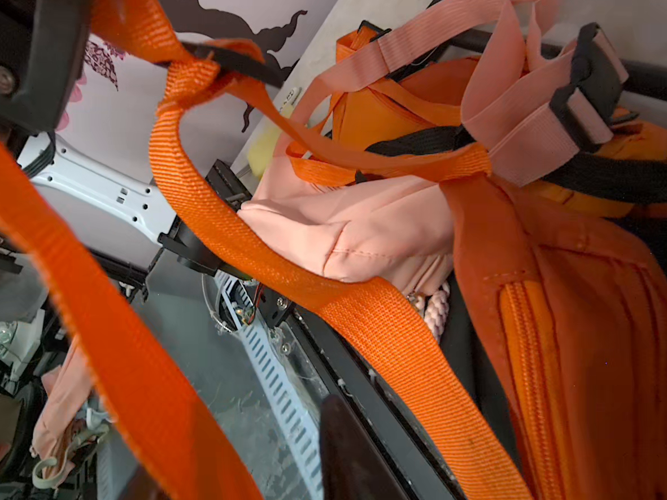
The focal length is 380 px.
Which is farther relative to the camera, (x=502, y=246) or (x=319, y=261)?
(x=319, y=261)

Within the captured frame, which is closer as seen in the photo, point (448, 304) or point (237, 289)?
point (448, 304)

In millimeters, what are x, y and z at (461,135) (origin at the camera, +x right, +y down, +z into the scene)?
(109, -96, 354)

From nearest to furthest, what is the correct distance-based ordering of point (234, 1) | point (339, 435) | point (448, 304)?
point (339, 435), point (448, 304), point (234, 1)

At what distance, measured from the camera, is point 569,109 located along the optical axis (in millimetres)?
239

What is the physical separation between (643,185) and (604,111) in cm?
4.5

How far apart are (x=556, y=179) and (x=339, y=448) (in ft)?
0.826

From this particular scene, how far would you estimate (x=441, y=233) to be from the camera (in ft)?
0.925

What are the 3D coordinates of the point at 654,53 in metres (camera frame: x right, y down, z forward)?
(0.245, -0.146, 0.338)

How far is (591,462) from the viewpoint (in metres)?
0.177

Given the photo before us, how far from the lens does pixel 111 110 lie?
1.987ft

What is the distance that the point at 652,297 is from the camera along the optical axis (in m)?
0.209

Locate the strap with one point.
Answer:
[57, 242]

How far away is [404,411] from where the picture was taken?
35.3cm

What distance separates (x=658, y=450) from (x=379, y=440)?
16.4cm

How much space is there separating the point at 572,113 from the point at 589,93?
0.013 meters

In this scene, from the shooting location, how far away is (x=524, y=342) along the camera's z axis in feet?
0.609

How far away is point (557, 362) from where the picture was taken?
18.4 cm
